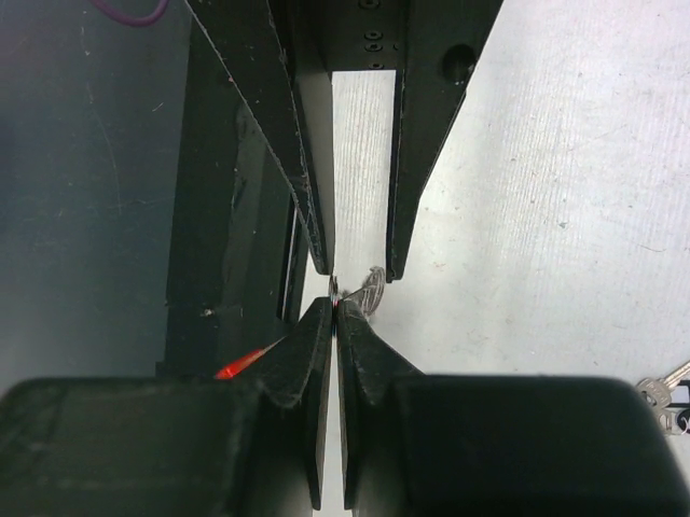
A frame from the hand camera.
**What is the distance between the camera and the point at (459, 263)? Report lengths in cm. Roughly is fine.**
38 centimetres

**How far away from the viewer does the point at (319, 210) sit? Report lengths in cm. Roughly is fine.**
14 centimetres

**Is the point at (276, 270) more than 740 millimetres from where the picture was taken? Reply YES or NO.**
NO

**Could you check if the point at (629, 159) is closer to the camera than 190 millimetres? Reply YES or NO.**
NO

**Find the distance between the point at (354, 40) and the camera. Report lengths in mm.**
140 millimetres

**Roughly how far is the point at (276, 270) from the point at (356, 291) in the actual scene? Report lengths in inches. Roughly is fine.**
3 inches

